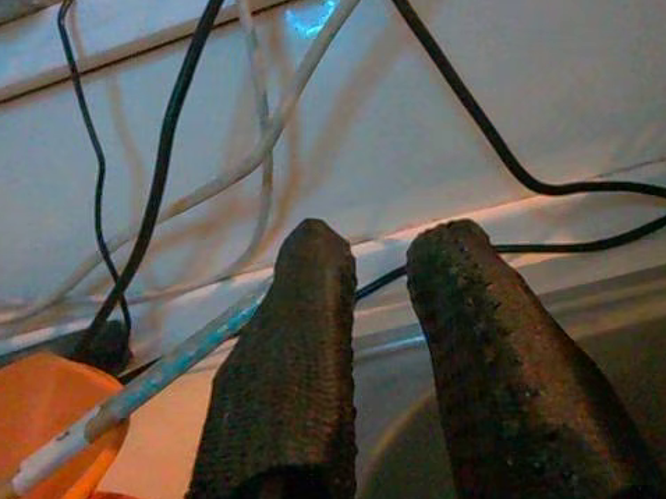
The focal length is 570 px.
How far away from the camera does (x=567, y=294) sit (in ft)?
0.967

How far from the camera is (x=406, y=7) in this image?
241 mm

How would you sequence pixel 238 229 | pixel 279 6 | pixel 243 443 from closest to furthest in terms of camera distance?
1. pixel 243 443
2. pixel 279 6
3. pixel 238 229

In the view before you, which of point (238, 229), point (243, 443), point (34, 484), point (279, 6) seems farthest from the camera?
point (238, 229)

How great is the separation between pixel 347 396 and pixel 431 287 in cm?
3.1

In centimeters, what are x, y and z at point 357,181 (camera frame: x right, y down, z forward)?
(1.5, -4.3, 35.0)

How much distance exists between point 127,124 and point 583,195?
286 mm

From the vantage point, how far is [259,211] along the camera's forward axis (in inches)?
14.04

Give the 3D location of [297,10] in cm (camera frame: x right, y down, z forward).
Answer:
(-2.1, -14.1, 32.1)

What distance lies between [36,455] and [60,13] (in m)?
0.256

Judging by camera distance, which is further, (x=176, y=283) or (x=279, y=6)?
(x=176, y=283)

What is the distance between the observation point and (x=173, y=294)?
0.388 metres

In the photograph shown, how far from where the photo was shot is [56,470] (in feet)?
0.563

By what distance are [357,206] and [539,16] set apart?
0.154 m

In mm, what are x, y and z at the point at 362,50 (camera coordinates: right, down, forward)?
(17, -117, 322)

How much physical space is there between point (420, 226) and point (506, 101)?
94 mm

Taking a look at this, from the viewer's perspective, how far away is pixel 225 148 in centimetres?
35.9

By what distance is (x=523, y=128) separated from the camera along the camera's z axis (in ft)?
1.060

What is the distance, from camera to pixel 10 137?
14.08 inches

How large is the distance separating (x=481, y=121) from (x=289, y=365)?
0.713 feet

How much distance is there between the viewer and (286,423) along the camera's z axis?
5.9cm

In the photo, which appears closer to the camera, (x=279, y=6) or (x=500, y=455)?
(x=500, y=455)

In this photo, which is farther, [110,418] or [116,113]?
[116,113]
